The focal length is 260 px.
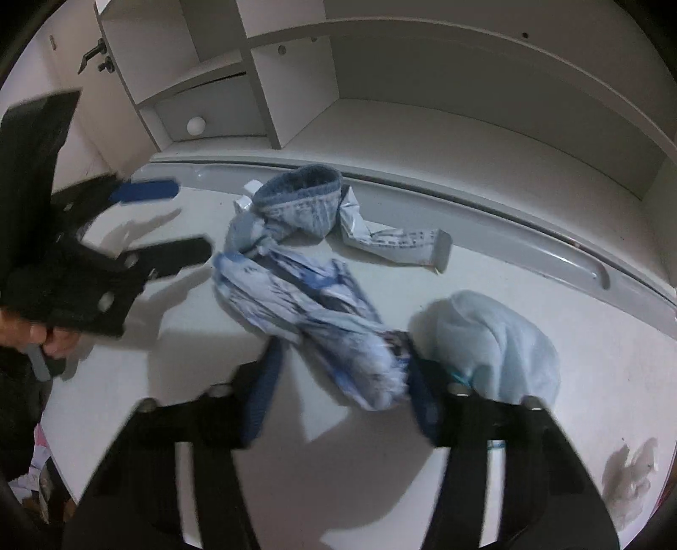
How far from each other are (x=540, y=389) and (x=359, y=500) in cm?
9.7

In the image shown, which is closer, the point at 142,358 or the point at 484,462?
the point at 484,462

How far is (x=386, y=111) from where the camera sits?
25.8cm

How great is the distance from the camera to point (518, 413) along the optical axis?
6.2cm

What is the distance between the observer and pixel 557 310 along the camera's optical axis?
0.122 metres

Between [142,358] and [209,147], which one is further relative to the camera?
[209,147]

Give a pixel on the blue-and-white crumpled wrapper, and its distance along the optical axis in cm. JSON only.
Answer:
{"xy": [313, 305], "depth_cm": 11.8}

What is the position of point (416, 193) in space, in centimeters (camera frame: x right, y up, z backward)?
(5.6, 6.3, -18.2)

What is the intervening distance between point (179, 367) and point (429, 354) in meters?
0.149

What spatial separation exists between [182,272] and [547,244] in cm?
27.6

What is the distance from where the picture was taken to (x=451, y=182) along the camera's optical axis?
18.4 cm

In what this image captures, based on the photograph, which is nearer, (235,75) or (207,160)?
(235,75)

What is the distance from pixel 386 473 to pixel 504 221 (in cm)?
17.9

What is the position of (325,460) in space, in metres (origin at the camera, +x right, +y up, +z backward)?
(-0.008, -0.089, -0.103)

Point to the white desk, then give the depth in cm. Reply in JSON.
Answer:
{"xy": [381, 487], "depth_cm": 9.3}

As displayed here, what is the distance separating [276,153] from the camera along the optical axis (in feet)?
0.762

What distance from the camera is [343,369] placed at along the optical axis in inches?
4.05

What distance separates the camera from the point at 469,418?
61mm

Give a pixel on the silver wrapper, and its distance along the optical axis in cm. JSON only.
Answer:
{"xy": [394, 243], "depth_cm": 13.9}

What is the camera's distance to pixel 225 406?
0.067 metres
